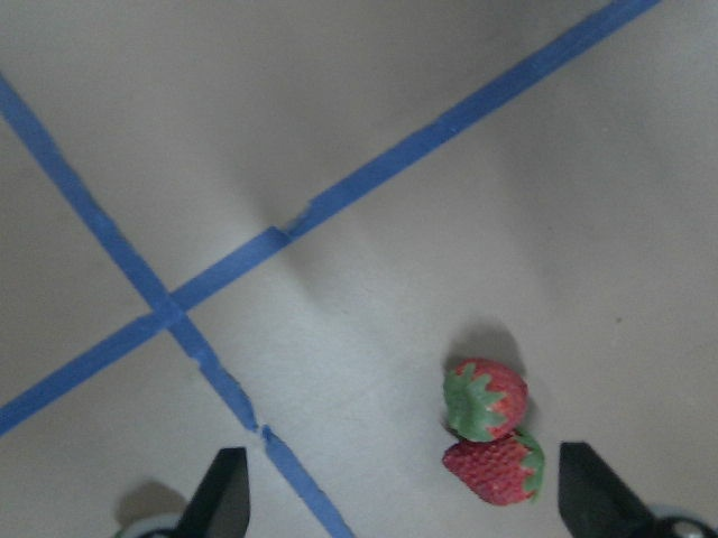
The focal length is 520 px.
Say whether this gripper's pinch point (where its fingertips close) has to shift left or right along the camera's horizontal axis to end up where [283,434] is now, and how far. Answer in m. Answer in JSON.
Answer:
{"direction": "left", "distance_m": 0.045}

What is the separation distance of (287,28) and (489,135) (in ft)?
0.276

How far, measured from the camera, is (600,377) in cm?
22.6

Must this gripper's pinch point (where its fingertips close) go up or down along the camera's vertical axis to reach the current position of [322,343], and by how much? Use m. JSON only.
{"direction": "up", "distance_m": 0.028}

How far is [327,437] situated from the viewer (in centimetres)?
22.5

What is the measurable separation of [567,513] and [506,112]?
0.138 metres

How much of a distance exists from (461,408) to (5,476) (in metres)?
0.195

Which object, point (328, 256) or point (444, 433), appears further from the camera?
point (444, 433)

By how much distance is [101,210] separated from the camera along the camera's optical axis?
0.647ft

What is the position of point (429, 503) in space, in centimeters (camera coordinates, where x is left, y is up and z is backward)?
(-3.1, -10.6, -23.7)

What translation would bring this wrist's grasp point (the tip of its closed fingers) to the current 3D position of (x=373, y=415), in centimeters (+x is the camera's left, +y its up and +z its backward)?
(0.7, -0.4, -6.4)

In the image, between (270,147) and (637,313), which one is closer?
(270,147)

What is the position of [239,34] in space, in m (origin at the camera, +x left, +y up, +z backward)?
(0.043, 0.085, -0.186)

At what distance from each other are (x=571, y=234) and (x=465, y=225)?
0.144ft

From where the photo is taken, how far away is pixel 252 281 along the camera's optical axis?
8.16 inches

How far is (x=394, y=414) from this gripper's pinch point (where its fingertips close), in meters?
0.065

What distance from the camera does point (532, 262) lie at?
212mm

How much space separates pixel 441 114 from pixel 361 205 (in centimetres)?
4.5

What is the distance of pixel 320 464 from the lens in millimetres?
228

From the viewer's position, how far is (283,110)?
0.193 metres

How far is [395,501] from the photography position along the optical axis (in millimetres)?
235

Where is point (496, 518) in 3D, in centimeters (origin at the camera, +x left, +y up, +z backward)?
(-6.3, -11.5, -24.1)

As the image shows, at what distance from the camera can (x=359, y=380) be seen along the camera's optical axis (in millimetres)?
220

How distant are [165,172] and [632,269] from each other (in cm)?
19.0

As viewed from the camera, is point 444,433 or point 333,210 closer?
point 333,210
